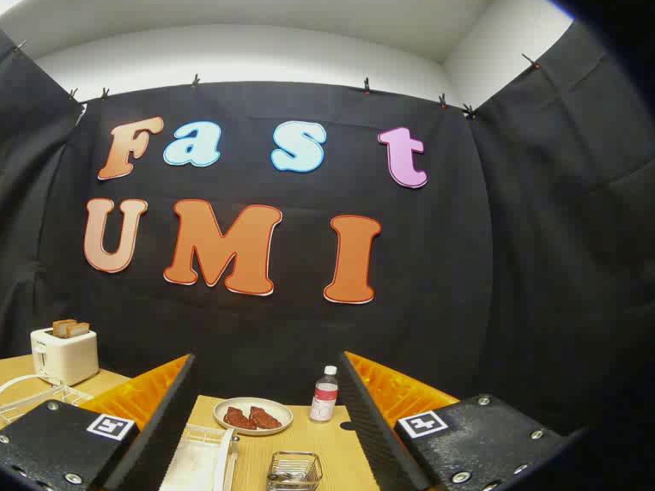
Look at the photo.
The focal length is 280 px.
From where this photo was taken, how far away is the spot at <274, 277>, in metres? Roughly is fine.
0.79 m
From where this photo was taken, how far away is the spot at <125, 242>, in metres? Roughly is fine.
0.76 m
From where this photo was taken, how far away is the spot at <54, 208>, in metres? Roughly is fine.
0.75 m
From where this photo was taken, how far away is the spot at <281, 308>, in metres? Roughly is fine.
0.78 m
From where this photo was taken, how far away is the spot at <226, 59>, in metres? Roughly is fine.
1.14 m
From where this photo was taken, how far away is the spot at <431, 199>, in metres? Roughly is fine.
0.90 m
